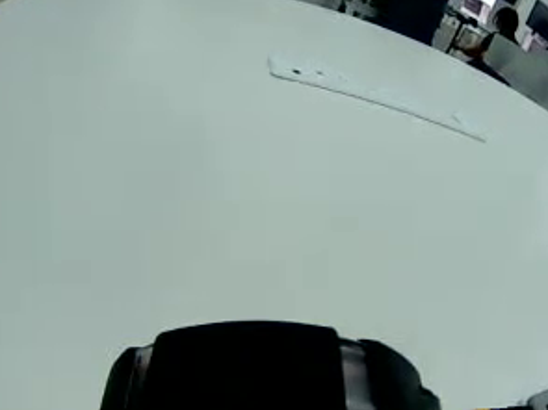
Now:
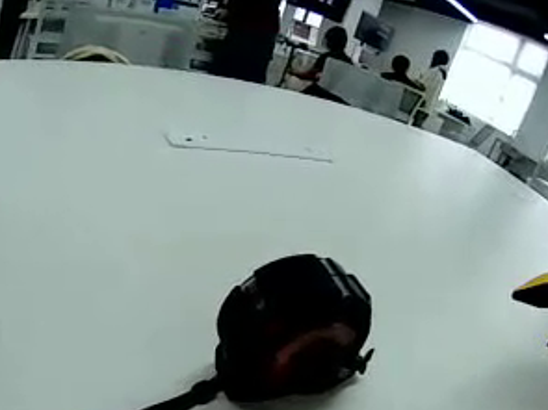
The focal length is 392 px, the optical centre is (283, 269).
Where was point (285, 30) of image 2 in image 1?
[455, 2]
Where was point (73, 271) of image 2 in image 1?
[24, 216]
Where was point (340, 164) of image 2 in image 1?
[486, 145]
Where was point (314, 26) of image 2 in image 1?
[486, 4]
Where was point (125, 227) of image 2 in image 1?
[132, 164]
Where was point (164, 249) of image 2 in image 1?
[168, 206]
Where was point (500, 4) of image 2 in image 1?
out of view
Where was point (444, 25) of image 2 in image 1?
out of view
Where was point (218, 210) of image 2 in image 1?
[285, 164]
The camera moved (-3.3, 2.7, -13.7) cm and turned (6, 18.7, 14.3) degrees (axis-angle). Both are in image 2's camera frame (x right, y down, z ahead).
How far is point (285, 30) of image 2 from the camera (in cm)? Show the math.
In image 1: (455, 2)
Lens distortion: too large to triangulate
Depth ~ 331.5 cm
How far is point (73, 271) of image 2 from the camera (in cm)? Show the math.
In image 1: (24, 216)
Lens distortion: too large to triangulate
Depth ~ 25.8 cm
